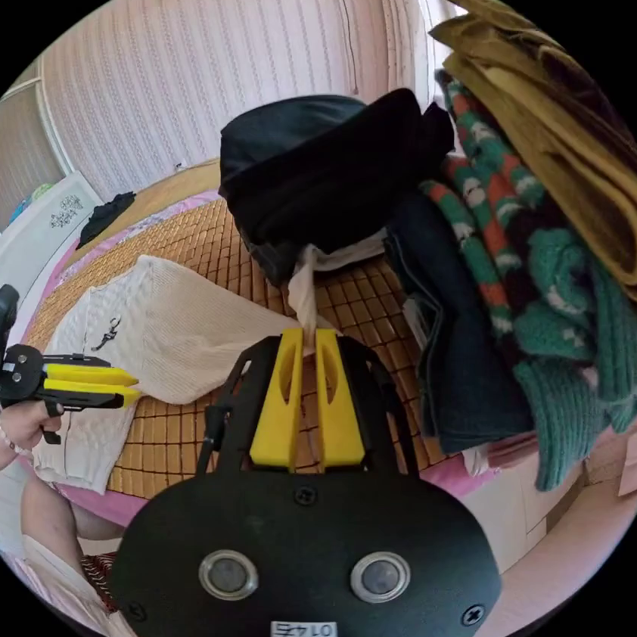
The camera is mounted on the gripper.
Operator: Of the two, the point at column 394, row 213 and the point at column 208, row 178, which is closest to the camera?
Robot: The point at column 394, row 213.
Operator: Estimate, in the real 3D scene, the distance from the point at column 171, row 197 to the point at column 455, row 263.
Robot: ~1.316 meters
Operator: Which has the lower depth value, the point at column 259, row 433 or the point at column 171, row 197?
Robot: The point at column 259, row 433 is closer to the camera.
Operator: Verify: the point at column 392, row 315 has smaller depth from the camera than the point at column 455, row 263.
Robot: No.
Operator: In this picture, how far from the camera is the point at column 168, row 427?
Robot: That's 0.244 meters.
